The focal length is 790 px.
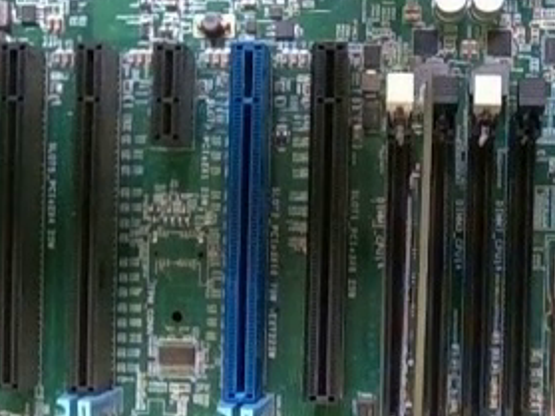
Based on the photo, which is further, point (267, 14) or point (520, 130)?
point (267, 14)

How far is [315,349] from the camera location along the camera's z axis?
196mm

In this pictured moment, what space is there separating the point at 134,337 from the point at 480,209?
0.315 feet

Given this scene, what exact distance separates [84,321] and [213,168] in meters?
0.052

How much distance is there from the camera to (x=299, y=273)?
20.3cm

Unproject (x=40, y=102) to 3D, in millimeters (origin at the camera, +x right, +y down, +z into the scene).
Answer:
(-61, -27, 213)

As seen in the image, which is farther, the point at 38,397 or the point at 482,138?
the point at 38,397

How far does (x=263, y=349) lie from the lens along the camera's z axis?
0.202 meters

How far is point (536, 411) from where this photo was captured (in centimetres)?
19.0

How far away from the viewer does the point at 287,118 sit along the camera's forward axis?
20.6 cm

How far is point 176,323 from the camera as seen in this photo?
0.682 ft

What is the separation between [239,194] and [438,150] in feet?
0.169

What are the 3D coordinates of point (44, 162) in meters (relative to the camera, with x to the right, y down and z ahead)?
(-0.061, -0.012, 0.215)

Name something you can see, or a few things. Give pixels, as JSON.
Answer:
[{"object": "ram", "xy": [420, 279]}]

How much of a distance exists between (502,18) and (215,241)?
0.307ft

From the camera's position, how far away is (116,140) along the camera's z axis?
212 mm

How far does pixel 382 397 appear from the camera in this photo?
0.646 feet
